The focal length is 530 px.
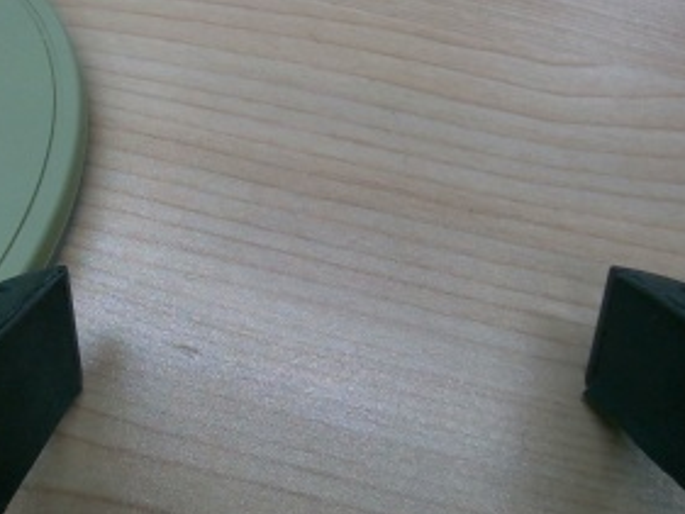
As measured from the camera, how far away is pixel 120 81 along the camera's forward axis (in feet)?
0.395

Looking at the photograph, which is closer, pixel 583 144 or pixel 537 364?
pixel 537 364

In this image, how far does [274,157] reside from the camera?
4.51 inches

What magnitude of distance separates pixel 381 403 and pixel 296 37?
90mm

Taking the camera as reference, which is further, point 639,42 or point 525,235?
point 639,42

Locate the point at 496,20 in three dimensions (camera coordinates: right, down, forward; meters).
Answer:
(0.039, -0.061, 0.139)

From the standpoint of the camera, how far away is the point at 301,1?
0.137 meters

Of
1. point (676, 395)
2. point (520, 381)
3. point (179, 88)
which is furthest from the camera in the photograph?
point (179, 88)

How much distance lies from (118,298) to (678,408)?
0.090 m

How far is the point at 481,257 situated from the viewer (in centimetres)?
10.8

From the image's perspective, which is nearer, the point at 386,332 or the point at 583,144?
the point at 386,332

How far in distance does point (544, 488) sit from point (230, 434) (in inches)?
2.07

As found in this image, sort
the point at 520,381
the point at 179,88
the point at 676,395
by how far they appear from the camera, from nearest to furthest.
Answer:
the point at 676,395
the point at 520,381
the point at 179,88

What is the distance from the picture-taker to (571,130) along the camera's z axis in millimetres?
125

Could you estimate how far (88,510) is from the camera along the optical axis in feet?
0.267

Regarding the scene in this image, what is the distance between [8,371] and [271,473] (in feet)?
0.145

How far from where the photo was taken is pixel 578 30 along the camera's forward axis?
0.140 meters

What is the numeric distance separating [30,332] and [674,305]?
0.086m

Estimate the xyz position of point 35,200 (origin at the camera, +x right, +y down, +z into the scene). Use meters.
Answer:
(-0.059, -0.011, 0.095)

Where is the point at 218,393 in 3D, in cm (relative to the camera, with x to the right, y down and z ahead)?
(-2.2, 2.4, 9.2)

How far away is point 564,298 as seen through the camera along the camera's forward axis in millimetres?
106

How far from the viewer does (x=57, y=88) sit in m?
0.106

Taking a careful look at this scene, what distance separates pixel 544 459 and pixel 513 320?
0.080 feet
